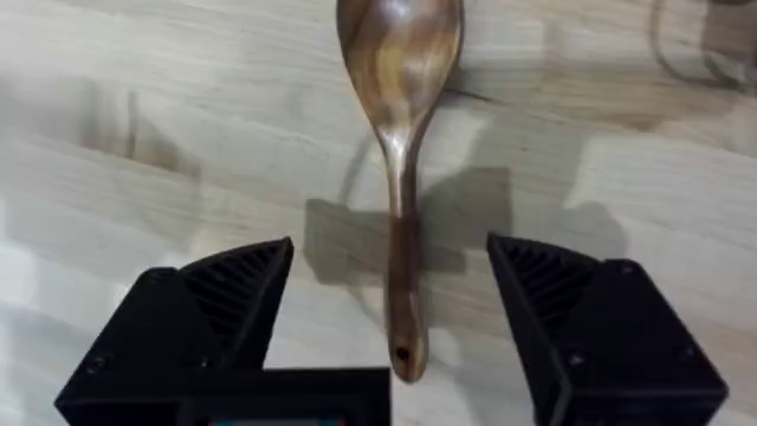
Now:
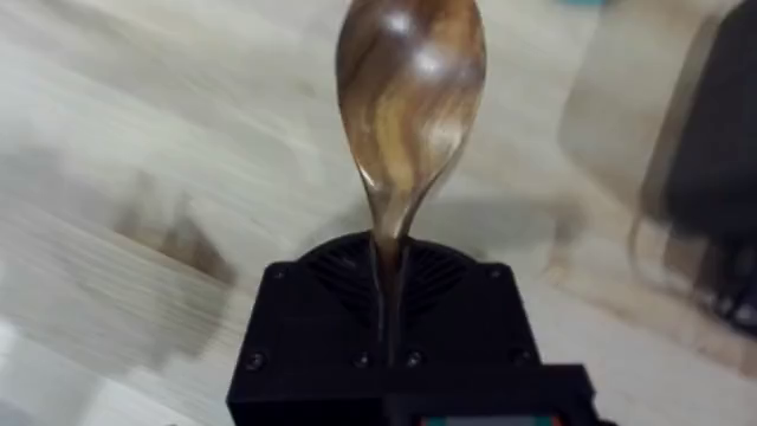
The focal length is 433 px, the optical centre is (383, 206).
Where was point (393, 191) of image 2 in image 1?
moved
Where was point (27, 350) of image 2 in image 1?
[48, 269]
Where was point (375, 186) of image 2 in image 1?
moved
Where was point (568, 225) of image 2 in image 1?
[560, 26]
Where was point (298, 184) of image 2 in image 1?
[233, 53]
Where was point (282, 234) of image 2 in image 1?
[231, 114]
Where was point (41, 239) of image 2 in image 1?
[25, 167]
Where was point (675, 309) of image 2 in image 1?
[723, 106]
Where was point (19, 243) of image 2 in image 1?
[9, 174]
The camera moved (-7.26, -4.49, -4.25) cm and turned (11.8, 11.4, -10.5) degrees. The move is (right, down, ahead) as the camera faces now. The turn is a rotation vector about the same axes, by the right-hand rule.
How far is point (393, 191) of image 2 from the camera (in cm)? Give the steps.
Same point in image 1: it moved, so can't triangulate
Estimated depth: about 18.5 cm
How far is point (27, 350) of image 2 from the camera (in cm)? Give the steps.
Same point in image 1: (48, 269)
Lens distortion: small
With the camera's turn undone = (48, 269) rotated by (-11.8, -11.4, 10.5) degrees = (-155, 299)
Parallax in x = -155 - 27 = -182 px
Pixels from centre = -155 - 383 = -538 px
Depth = (focal length * move right - pixels from centre * move ahead) / parallax = (433 * (-7.26) - (-538) * (-4.25)) / (-182) = (-3143.58 - 2286.5) / (-182) = -5430.08 / (-182) = 29.8 cm
